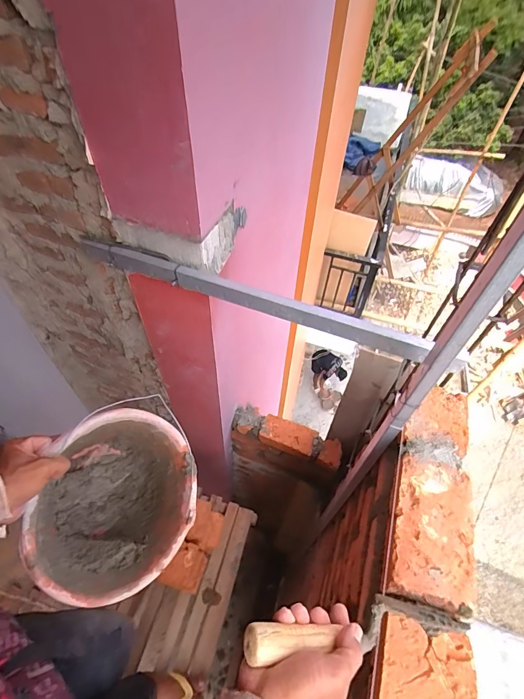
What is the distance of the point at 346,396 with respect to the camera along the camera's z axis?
113.2 centimetres

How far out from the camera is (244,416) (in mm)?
1392

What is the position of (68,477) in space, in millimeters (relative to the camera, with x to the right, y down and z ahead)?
(-329, 218, 627)

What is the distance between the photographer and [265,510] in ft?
6.72

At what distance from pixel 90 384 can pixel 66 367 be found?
113mm

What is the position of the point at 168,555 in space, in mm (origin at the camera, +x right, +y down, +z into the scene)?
(-141, 309, 552)

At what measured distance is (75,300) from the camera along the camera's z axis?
40.08 inches

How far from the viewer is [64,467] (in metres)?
0.48

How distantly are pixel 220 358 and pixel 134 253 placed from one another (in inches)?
14.54

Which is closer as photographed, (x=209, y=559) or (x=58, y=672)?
(x=58, y=672)

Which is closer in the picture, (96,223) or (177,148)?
(177,148)

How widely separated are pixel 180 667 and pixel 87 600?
2.696ft

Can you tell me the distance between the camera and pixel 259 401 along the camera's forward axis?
5.527 ft

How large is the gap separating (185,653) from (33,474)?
39.41 inches

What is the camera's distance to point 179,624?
114.1 centimetres

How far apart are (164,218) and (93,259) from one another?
306 millimetres

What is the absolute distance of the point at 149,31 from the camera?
15.94 inches

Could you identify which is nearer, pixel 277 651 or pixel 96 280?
pixel 277 651

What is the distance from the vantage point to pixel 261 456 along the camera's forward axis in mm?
1493

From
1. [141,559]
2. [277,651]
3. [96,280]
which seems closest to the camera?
[277,651]

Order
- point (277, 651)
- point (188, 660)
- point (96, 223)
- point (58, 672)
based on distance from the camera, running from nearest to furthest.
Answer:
point (277, 651)
point (58, 672)
point (96, 223)
point (188, 660)

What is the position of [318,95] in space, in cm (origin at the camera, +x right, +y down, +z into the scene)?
(20.8, -93.8, 135.7)

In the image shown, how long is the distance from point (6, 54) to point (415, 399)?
2.661ft
